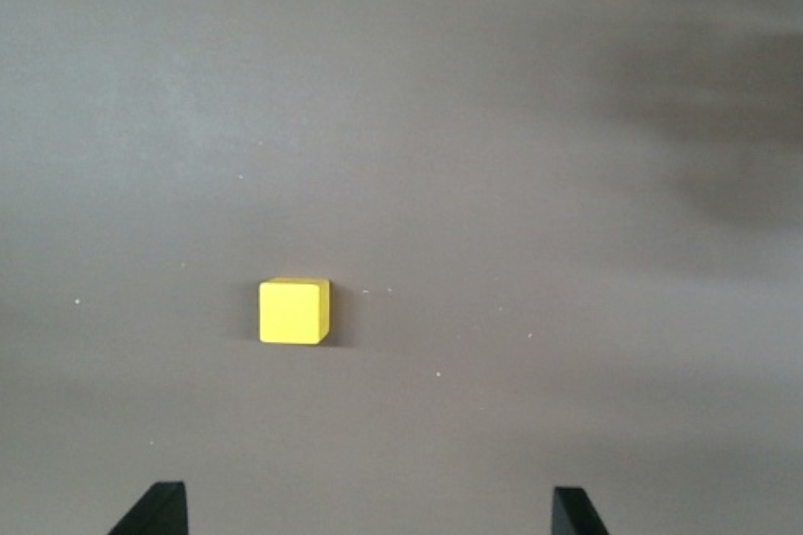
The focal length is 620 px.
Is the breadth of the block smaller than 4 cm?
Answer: No.
